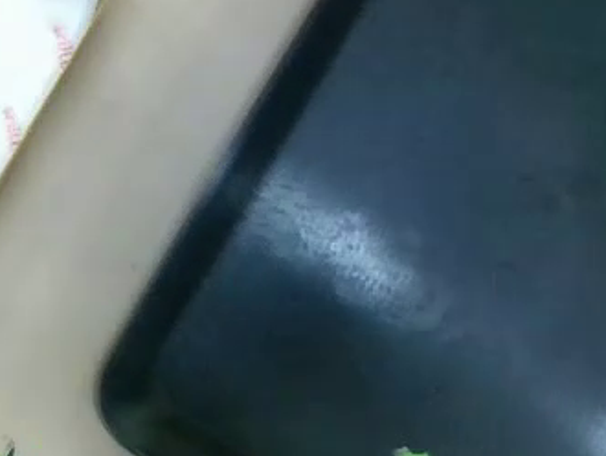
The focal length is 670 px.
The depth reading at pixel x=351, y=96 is 28.5 cm.
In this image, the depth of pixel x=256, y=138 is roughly 26.9 cm.
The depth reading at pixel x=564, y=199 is 29.5 cm.
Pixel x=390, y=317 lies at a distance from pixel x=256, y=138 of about 9.7 cm.
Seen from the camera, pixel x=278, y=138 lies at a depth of 28.2 cm.
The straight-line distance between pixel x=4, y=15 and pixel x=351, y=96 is 16.1 cm.
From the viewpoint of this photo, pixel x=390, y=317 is 29.1 cm away.
